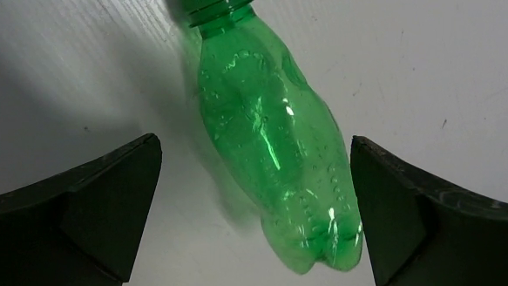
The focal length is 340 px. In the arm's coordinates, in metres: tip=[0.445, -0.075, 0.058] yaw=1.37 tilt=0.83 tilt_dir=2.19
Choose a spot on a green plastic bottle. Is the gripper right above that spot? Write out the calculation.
Green plastic bottle: at (274, 132)
Going straight down, the gripper lands at: (243, 136)
Error right in the picture ≈ 0.011 m
Error up in the picture ≈ 0.002 m
Picture right, in the arm's axes = (cos(yaw), sin(yaw)) = (cos(1.37), sin(1.37)) = (0.199, 0.980)
Picture up, in the arm's axes = (-sin(yaw), cos(yaw)) = (-0.980, 0.199)
Move = error right × picture right + error up × picture up = 0.011 × (0.199, 0.980) + 0.002 × (-0.980, 0.199) = (0.000, 0.011) m
New position = tip + move = (0.445, -0.075) + (0.000, 0.011) = (0.445, -0.064) m
Length of the move = √(0.000² + 0.011²) = 0.011 m
Lined up (within 0.02 m)? 0.011 < 0.02, so yes
